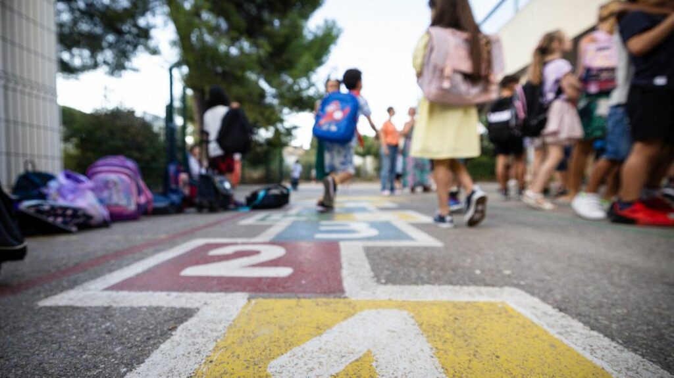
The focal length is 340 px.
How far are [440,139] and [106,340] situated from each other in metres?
2.78

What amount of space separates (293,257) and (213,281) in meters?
0.52

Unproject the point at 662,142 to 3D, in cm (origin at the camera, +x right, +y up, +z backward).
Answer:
(286, 41, -300)

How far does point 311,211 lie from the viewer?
4.70 meters

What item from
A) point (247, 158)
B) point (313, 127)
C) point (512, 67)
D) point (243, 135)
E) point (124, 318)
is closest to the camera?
point (124, 318)

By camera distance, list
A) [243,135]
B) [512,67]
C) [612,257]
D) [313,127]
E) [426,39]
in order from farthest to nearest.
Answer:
[512,67] > [243,135] > [313,127] > [426,39] > [612,257]

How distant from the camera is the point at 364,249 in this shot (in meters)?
2.12

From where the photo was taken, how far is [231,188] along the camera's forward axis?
17.3 ft

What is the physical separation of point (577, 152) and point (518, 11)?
474 inches

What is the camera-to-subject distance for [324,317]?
42.5 inches

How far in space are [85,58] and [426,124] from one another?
43.3 ft

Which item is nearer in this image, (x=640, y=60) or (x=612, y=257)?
(x=612, y=257)

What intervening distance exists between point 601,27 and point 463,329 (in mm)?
4555

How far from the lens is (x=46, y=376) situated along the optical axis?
2.56 feet

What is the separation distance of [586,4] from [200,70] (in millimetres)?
12014

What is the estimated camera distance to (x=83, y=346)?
3.01ft

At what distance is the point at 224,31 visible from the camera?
11938mm

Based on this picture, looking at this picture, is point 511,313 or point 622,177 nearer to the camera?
point 511,313

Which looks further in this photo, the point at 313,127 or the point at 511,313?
the point at 313,127

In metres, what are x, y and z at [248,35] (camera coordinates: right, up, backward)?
(-3.36, 5.83, -12.97)

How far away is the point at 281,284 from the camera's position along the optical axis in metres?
1.42

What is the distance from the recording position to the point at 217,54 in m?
11.0

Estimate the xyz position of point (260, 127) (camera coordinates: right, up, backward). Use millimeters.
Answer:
(-3412, 2724, -15188)
